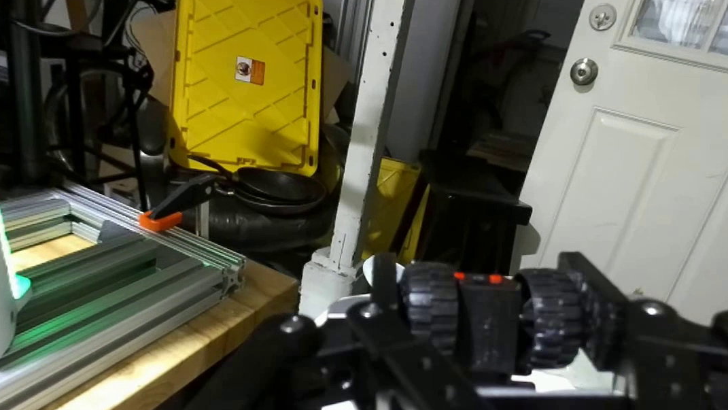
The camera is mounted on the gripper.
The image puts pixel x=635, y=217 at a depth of 132 cm.
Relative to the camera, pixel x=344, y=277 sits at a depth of 189 cm.
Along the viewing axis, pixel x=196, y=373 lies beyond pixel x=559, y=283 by 29 cm.
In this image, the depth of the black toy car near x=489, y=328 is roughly 14 cm.
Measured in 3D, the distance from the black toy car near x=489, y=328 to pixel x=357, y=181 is 164 cm.
